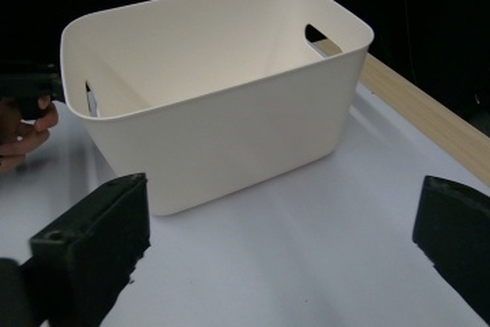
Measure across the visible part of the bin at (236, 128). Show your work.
True span ≈ 24.7 cm
Edges: (68, 107), (349, 107)
Apparent span = 349 - 68 = 281 px
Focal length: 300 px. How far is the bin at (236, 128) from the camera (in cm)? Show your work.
Distance from the camera = focal length · true span / apparent span = 300 · 24.7 / 281 = 26.4 cm
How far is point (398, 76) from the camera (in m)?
0.455
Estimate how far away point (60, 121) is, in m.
0.441
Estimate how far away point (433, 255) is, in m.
0.084
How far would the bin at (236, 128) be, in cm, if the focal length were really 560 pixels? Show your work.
Distance from the camera = focal length · true span / apparent span = 560 · 24.7 / 281 = 49.2 cm
